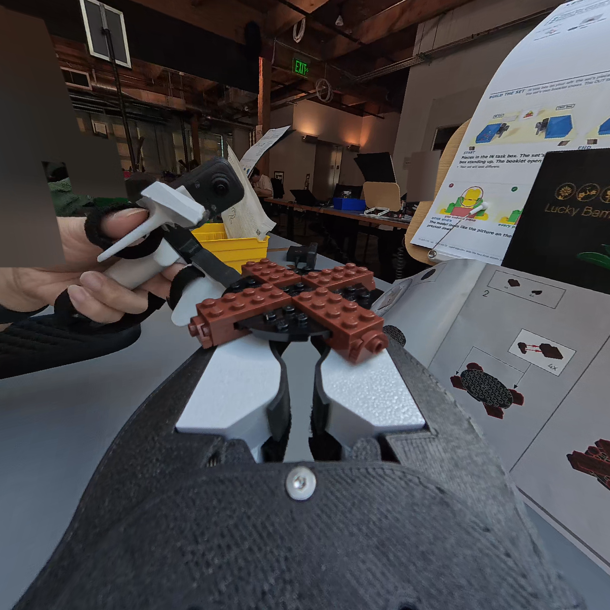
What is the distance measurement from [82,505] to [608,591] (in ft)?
1.00

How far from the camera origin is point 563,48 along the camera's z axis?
1.066ft

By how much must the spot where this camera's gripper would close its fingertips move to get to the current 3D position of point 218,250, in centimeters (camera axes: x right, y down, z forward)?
(-18.6, -10.6, 40.1)

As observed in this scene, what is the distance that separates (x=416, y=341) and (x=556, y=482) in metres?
0.15

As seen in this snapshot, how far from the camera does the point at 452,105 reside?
3978 millimetres

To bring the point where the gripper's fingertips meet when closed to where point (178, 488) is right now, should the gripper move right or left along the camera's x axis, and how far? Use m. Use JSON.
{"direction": "left", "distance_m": 0.023}

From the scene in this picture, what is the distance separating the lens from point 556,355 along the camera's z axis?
208 millimetres

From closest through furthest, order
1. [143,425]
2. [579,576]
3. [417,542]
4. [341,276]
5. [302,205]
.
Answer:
1. [417,542]
2. [143,425]
3. [341,276]
4. [579,576]
5. [302,205]

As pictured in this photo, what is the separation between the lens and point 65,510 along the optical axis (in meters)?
0.18

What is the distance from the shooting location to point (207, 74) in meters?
4.17

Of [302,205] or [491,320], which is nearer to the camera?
[491,320]

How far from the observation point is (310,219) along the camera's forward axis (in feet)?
8.83

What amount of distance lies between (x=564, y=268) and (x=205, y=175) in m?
0.32

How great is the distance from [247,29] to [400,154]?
326.0 cm

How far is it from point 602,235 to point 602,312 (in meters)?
0.06

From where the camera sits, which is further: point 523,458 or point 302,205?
point 302,205

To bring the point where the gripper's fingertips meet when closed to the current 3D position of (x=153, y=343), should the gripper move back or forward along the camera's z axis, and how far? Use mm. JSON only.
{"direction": "forward", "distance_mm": 217}

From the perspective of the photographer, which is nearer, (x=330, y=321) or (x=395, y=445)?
(x=395, y=445)

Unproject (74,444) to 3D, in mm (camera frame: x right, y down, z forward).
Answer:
(-206, 125, 229)

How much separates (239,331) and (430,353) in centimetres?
25.5

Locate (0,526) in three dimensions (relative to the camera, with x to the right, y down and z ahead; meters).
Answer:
(-0.207, 0.151, 0.174)

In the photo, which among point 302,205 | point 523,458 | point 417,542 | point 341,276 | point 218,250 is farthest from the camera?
point 302,205

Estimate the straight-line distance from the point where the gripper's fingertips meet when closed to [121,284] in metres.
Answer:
0.15

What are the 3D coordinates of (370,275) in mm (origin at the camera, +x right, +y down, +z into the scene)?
(31, -14, 121)

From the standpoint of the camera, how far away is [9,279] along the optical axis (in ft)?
0.63

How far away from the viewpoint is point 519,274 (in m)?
0.23

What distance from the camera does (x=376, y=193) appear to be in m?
2.14
